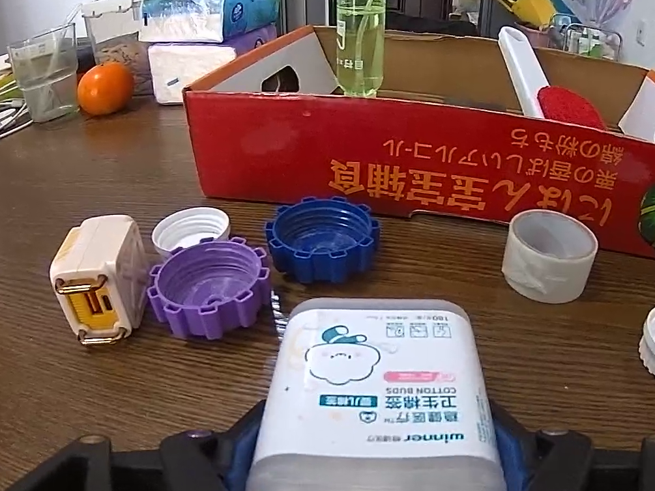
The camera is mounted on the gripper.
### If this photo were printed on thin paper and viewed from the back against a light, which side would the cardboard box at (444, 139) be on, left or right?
Left

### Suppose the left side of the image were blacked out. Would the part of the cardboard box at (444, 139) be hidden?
No

